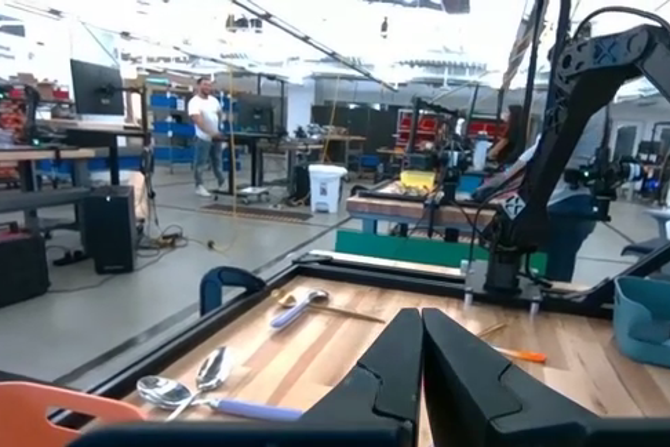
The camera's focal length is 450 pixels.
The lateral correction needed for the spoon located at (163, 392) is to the left.
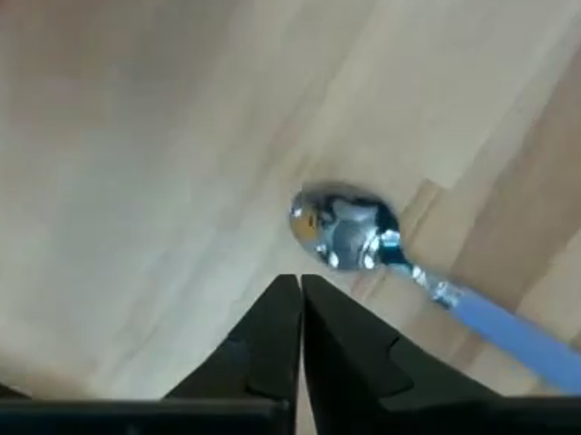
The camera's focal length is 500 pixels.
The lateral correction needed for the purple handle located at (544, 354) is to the right.
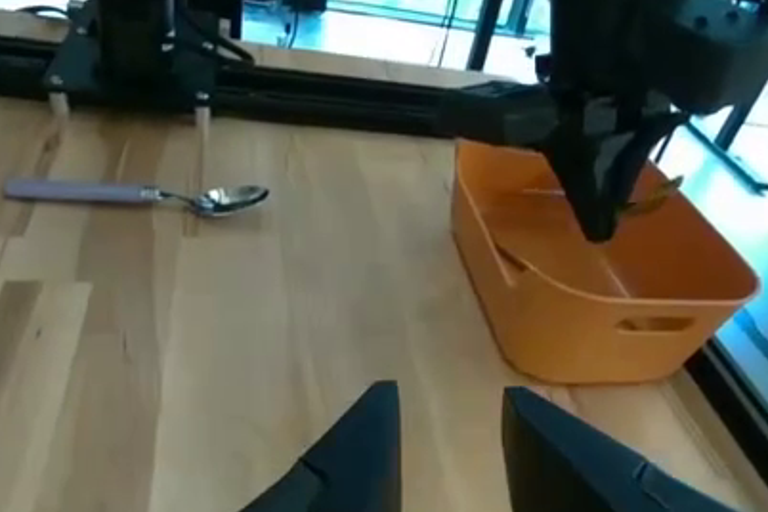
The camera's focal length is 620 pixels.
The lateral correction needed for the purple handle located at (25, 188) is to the left.
